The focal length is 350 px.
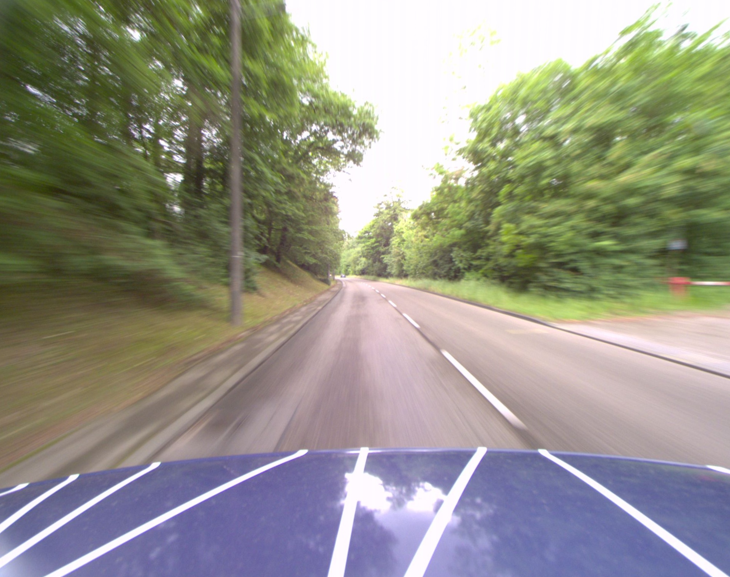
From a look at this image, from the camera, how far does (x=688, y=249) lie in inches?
498

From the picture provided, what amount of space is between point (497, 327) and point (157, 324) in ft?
28.4

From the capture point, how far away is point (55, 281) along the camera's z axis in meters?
6.32

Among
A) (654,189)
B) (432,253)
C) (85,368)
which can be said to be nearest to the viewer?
(85,368)

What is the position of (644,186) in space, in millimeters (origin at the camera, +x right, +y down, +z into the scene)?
(8529, -3108, 10458)

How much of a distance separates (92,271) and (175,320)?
74.2 inches

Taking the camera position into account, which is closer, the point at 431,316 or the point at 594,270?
the point at 594,270

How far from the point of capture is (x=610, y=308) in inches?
400

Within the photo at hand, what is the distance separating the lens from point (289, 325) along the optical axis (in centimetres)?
1077

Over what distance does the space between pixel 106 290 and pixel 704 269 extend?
728 inches

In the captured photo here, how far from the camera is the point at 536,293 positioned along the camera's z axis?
45.1ft

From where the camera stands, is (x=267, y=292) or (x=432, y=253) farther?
(x=432, y=253)

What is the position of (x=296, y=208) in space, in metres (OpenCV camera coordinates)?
(-3.75, -4.41, 18.94)

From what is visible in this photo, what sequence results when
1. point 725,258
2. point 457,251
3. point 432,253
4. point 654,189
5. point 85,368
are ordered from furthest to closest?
point 432,253
point 457,251
point 725,258
point 654,189
point 85,368

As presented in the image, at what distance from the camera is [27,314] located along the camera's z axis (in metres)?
5.36

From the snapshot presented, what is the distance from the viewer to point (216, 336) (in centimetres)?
805

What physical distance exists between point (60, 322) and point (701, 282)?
18329 mm

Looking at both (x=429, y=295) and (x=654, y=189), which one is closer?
(x=654, y=189)

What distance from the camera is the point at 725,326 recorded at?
8352 mm

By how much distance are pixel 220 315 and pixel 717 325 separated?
502 inches

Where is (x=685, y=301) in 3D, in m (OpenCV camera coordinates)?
(9.32, 0.35, 10.12)

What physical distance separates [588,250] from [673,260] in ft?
13.6

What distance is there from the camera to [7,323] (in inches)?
195
